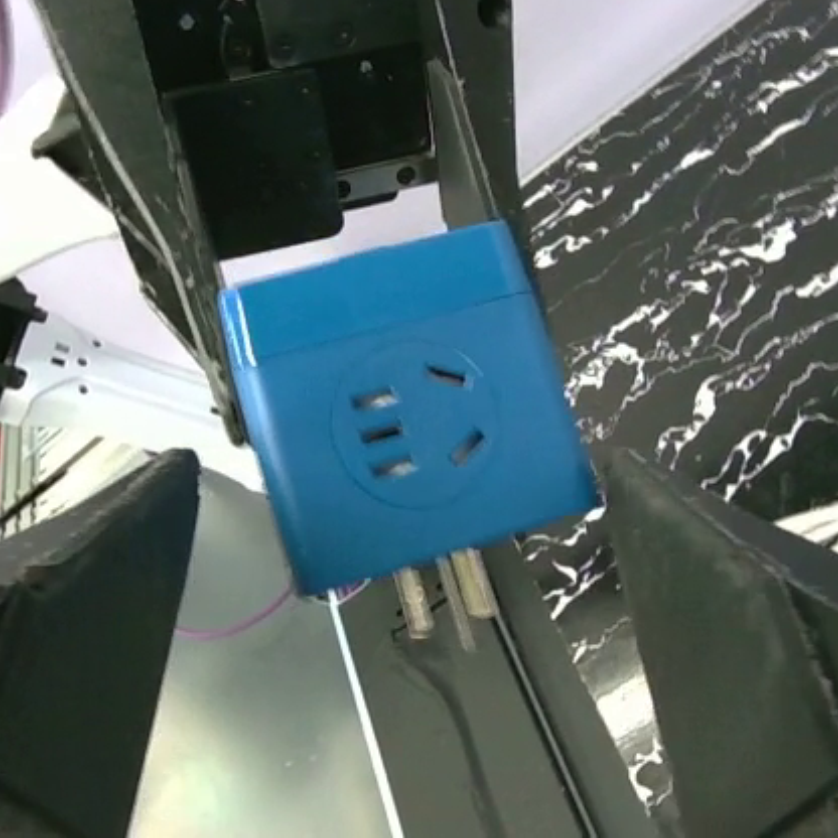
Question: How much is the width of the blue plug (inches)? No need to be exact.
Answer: 2 inches

